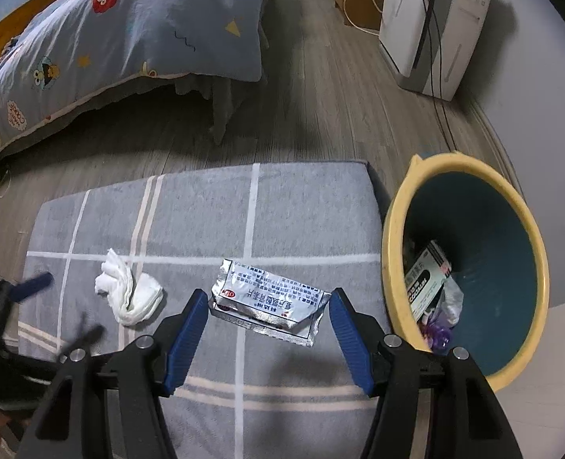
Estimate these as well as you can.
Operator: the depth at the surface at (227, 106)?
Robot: 52.6 cm
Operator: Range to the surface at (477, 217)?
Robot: 26.8 cm
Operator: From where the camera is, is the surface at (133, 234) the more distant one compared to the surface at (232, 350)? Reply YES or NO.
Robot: YES
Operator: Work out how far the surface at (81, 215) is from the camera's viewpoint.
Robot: 25.2 cm
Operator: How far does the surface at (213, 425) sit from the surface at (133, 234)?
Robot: 21.7 cm
